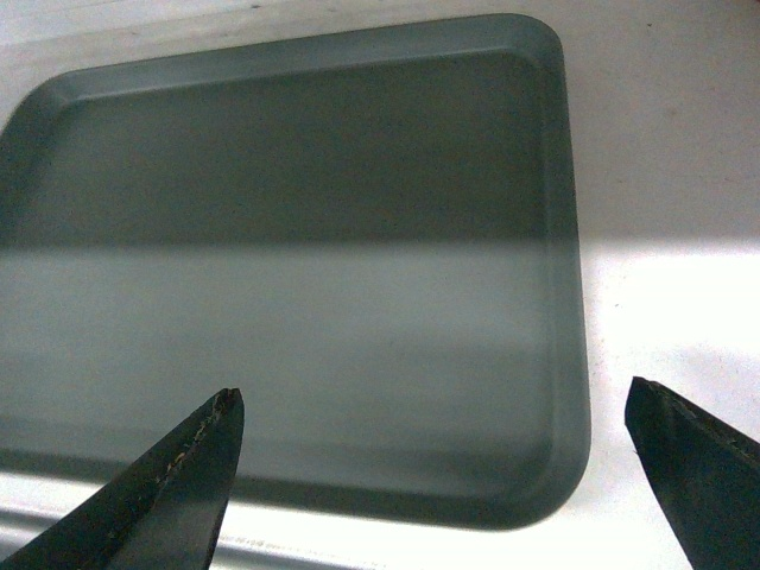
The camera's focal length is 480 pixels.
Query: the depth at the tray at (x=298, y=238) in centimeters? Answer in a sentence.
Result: I'd say 22.4 cm.
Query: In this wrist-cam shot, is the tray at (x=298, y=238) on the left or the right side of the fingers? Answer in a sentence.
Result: Pretty sure it's left.
